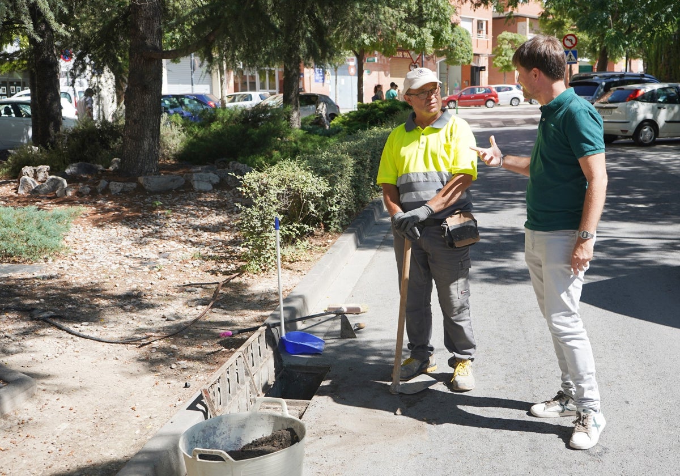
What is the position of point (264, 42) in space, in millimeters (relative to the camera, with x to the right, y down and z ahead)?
(-1192, -3099, 11078)

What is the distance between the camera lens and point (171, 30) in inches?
537

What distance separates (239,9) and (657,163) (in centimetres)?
970

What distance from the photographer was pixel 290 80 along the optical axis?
1784 centimetres

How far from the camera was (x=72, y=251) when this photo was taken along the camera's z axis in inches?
313

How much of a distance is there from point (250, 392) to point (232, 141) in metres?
10.6

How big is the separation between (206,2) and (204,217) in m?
6.21

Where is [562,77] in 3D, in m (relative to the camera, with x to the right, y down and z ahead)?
(1.14, -0.82, 3.57)

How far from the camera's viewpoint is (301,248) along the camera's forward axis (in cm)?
761

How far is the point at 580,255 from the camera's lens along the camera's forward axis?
11.3 ft

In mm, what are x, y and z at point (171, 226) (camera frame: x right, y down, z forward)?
(-2231, -154, 9266)

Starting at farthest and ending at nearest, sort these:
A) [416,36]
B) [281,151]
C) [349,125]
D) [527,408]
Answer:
[416,36]
[349,125]
[281,151]
[527,408]

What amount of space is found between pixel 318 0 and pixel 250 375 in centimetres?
858

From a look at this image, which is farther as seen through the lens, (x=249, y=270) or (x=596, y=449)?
(x=249, y=270)

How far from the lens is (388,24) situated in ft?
47.8

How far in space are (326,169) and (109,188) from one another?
439 centimetres

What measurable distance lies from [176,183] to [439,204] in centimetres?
813

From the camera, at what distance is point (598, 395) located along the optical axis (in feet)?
12.0

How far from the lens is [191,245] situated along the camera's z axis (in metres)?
8.36

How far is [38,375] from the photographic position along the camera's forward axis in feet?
15.0

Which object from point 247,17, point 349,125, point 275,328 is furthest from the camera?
point 349,125

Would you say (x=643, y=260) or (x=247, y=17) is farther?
(x=247, y=17)

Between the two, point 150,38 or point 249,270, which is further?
point 150,38
